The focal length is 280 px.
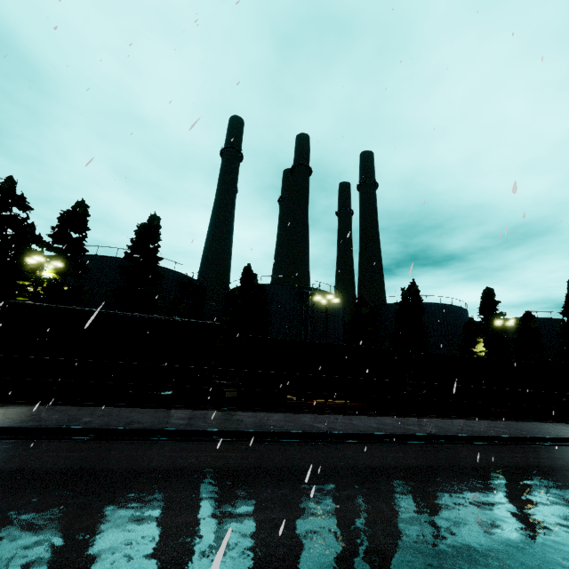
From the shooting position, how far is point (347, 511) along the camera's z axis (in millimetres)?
5043

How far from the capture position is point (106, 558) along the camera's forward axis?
11.2 ft

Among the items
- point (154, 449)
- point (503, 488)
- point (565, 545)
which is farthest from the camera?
point (154, 449)

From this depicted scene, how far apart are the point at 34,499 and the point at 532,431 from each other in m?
20.5

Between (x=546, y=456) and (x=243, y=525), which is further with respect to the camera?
(x=546, y=456)

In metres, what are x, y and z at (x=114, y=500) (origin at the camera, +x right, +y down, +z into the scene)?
(-2.92, 3.71, 4.87)

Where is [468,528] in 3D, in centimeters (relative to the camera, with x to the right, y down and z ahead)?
(306, 405, 472)

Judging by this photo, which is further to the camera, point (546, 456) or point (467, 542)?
point (546, 456)

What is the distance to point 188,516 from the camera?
14.9 feet

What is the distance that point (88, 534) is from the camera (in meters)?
3.86

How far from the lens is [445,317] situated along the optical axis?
136ft

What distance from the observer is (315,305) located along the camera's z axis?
37625 mm

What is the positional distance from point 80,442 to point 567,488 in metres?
13.1

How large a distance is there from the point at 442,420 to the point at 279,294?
2312 cm

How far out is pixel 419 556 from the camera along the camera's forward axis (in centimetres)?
387

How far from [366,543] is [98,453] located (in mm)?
6897

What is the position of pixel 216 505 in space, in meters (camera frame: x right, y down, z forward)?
(-1.18, 3.85, 4.95)

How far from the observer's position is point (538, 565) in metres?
3.82

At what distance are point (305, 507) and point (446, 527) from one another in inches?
92.2

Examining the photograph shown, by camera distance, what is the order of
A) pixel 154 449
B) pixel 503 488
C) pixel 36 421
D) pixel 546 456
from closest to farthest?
pixel 503 488, pixel 154 449, pixel 36 421, pixel 546 456

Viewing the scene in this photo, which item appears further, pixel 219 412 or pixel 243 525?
pixel 219 412

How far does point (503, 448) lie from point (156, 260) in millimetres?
28816

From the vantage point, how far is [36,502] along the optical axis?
4.64 meters
